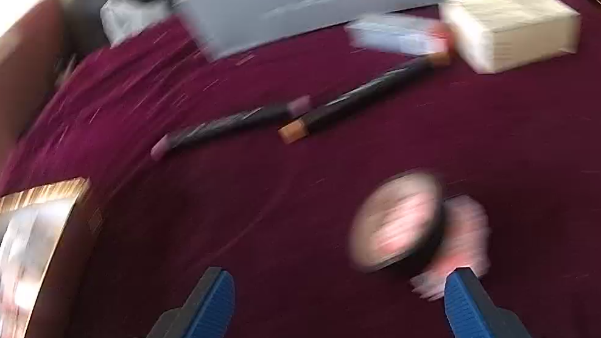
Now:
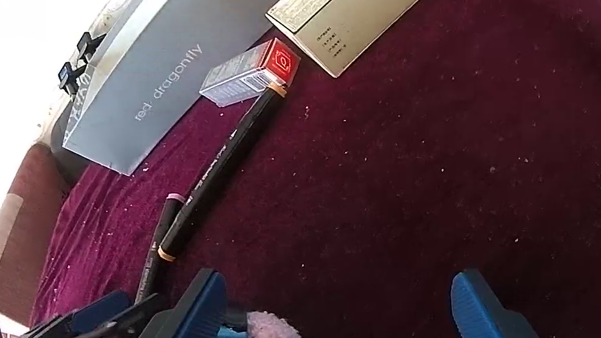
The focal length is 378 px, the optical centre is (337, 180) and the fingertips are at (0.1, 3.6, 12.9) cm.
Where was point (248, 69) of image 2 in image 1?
[419, 32]
